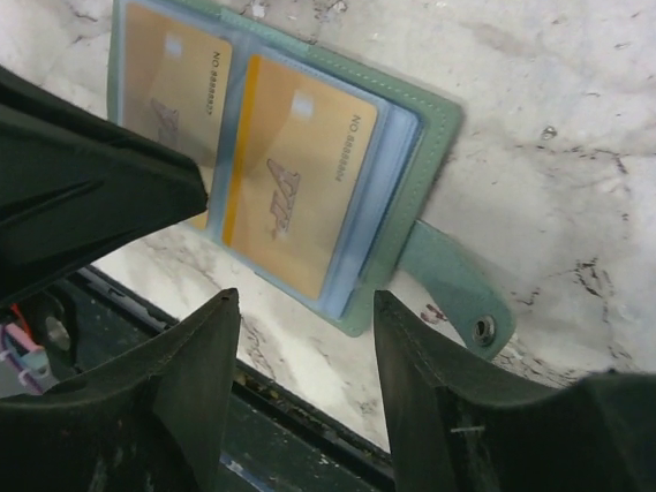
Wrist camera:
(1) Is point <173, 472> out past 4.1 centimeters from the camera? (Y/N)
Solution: Y
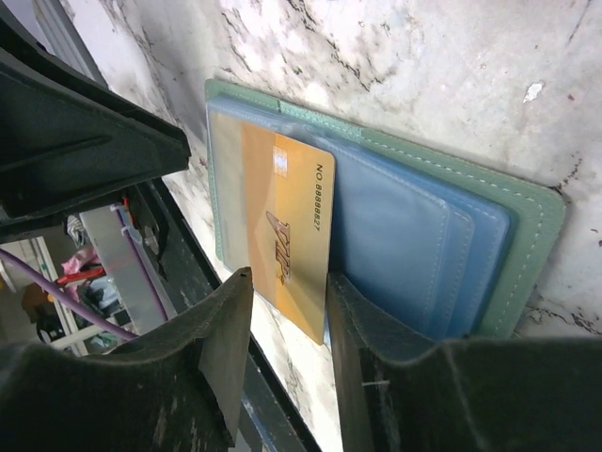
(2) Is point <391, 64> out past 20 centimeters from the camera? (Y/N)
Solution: N
